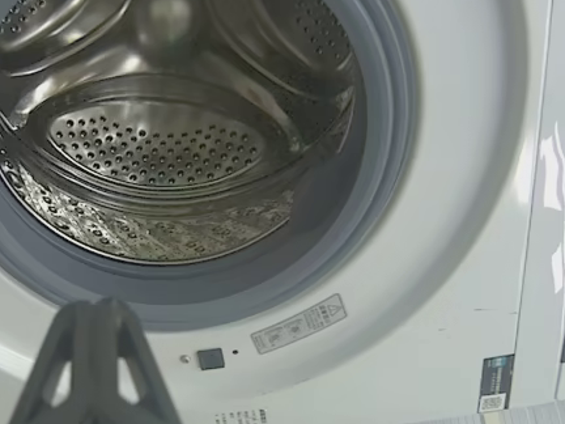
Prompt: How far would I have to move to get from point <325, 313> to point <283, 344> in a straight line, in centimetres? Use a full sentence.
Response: The direct distance between point <325, 313> and point <283, 344> works out to 4.7 centimetres.

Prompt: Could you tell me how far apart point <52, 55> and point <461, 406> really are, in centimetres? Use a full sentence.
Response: The distance separating point <52, 55> and point <461, 406> is roughly 60.9 centimetres.

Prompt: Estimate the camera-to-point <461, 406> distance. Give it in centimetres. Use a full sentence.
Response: The distance between the lens and point <461, 406> is 60.4 centimetres.

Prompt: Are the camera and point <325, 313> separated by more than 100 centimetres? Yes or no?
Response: No

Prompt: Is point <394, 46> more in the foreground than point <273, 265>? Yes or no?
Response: Yes

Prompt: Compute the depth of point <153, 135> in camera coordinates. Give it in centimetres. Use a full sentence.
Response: Point <153, 135> sits 83.8 centimetres from the camera.

